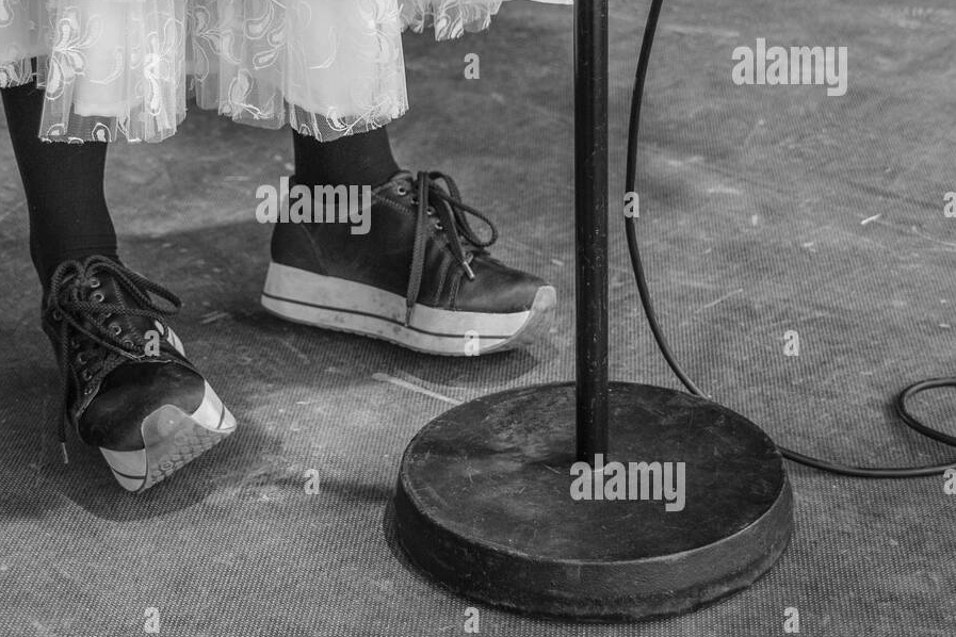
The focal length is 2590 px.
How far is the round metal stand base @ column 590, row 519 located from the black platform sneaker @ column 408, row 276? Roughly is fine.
0.4 m
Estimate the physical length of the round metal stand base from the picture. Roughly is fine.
0.3 m
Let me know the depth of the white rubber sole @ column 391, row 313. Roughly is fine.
2.0 m
